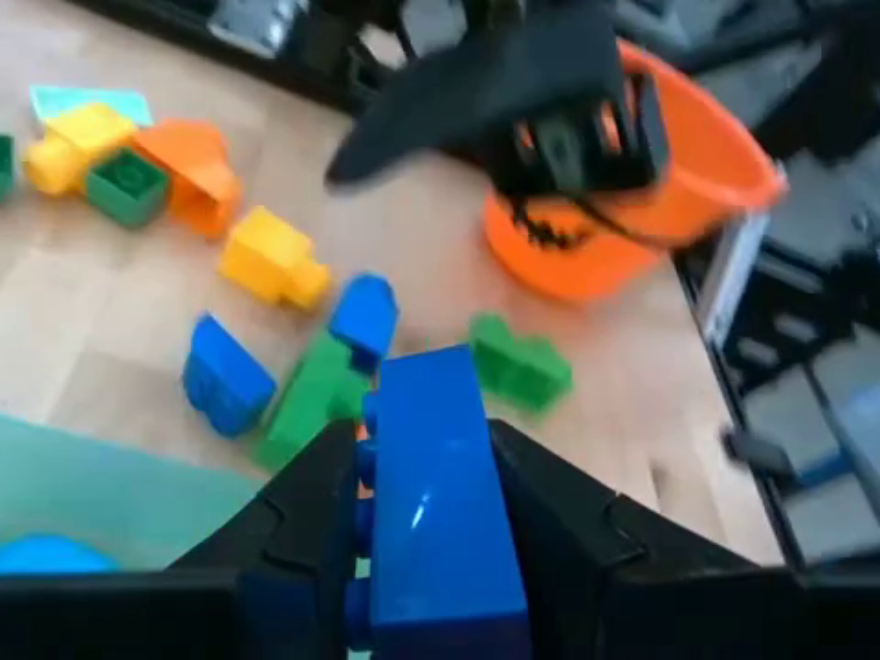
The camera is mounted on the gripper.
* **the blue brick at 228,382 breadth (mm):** 42
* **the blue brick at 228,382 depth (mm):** 255
